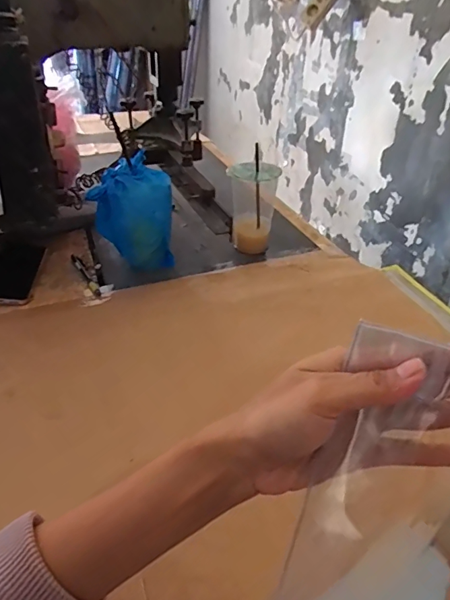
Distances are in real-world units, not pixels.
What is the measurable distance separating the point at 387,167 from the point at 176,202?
0.694 metres

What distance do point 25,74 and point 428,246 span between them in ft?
3.470

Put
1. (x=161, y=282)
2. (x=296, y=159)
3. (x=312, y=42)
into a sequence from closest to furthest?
(x=161, y=282), (x=312, y=42), (x=296, y=159)

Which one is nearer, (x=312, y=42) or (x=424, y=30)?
(x=424, y=30)

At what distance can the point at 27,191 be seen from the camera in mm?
600

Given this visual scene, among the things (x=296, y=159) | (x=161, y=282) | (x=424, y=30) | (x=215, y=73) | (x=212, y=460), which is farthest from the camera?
(x=215, y=73)

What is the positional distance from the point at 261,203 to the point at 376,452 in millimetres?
576

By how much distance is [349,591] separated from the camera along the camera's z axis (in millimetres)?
1049

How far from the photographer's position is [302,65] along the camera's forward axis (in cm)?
157.6

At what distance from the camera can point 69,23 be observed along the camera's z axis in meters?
0.683

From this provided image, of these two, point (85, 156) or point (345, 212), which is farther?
point (345, 212)

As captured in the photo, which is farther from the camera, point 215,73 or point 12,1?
point 215,73

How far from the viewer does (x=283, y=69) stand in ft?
5.662

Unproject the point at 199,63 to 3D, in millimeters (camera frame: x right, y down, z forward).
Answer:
(-150, -1363, 2440)

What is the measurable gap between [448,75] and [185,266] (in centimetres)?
81.4

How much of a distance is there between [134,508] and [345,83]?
147.3 cm

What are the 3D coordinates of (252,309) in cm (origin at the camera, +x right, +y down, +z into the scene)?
(4.1, 1.4, 65.7)

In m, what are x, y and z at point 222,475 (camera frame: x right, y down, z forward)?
(-0.002, 0.094, 0.240)

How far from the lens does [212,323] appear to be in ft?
2.100

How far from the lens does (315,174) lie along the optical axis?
5.472ft

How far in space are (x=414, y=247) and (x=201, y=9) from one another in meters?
1.910

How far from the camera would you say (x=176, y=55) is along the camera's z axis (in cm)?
81.9

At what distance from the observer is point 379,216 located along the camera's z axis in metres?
1.362
